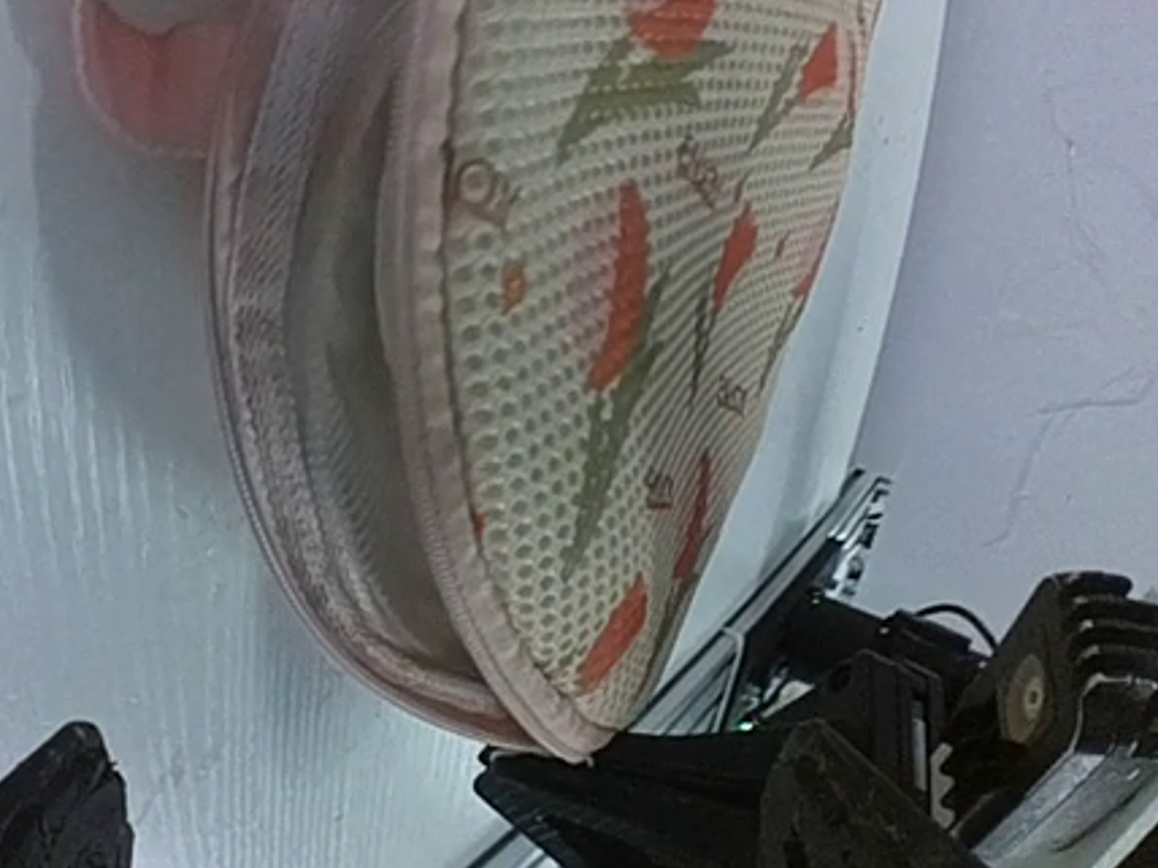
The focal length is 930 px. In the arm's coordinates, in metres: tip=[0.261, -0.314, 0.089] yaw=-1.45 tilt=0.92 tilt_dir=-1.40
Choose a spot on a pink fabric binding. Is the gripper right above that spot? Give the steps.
Pink fabric binding: pixel (150, 85)
Where the gripper would land: (49, 512)
Offset right in the picture ≈ 0.029 m
Offset up in the picture ≈ 0.065 m
Picture right, in the arm's axes = (cos(yaw), sin(yaw)) = (cos(-1.45), sin(-1.45)) = (0.121, -0.993)
Picture up, in the arm's axes = (-sin(yaw), cos(yaw)) = (0.993, 0.121)
Move = offset right * picture right + offset up * picture up = 0.029 * (0.121, -0.993) + 0.065 * (0.993, 0.121) = (0.068, -0.021) m
New position = tip + move = (0.261, -0.314) + (0.068, -0.021) = (0.329, -0.335) m
Length of the move = sqrt(0.068^2 + (-0.021)^2) = 0.071 m
Lined up (within 0.02 m)? 0.071 >= 0.02, so no
